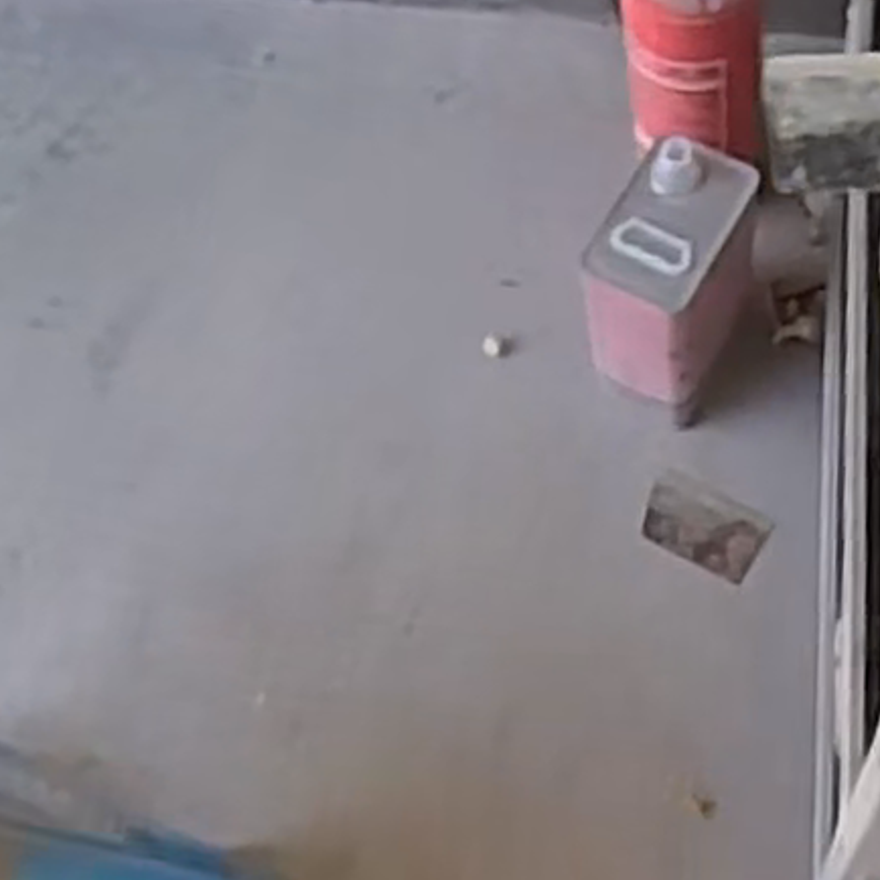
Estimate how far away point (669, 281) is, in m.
1.41
